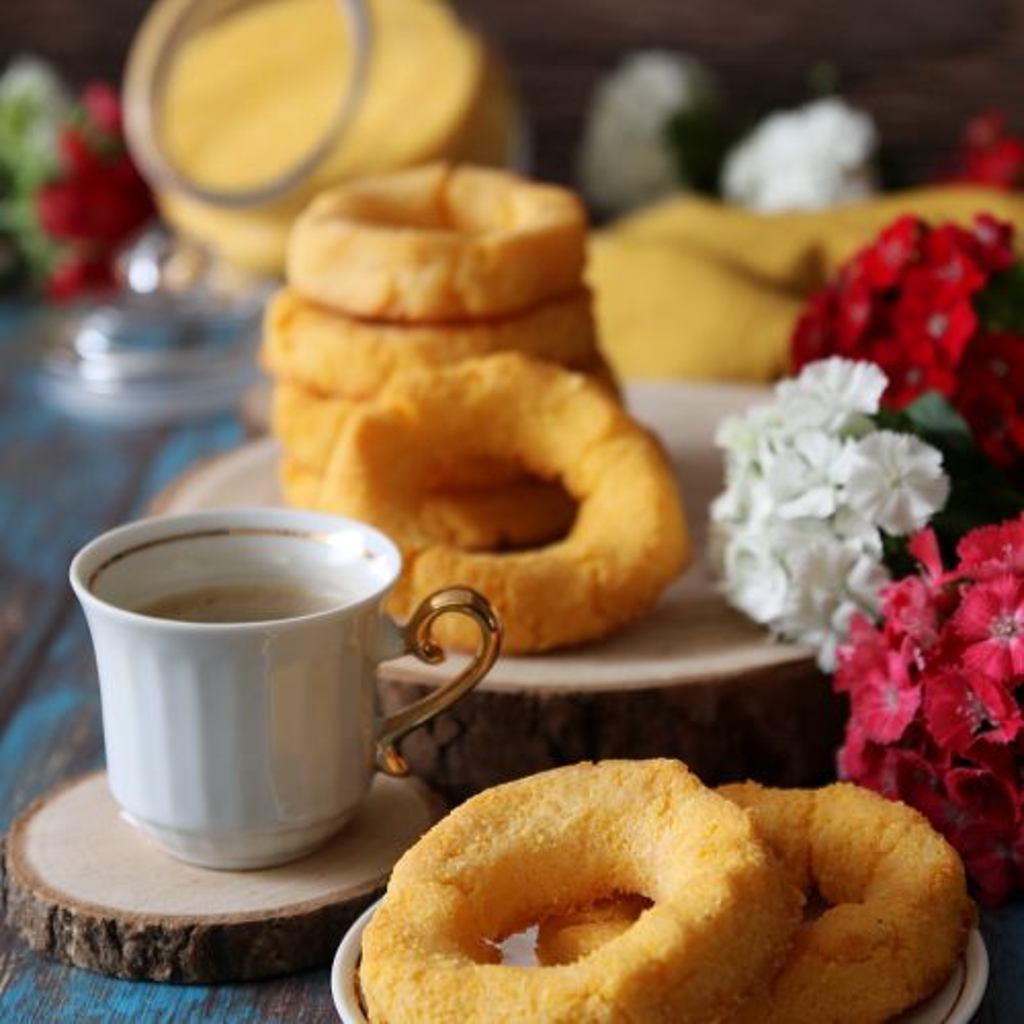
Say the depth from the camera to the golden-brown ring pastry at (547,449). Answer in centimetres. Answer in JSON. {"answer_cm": 69.1}
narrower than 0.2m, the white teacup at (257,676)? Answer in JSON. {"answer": true}
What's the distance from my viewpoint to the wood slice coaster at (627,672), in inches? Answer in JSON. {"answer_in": 25.4}
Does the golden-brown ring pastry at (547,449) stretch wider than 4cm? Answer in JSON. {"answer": true}
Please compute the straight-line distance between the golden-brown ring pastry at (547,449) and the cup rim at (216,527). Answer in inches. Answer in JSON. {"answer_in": 4.0}
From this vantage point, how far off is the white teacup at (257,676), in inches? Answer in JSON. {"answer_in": 22.9}
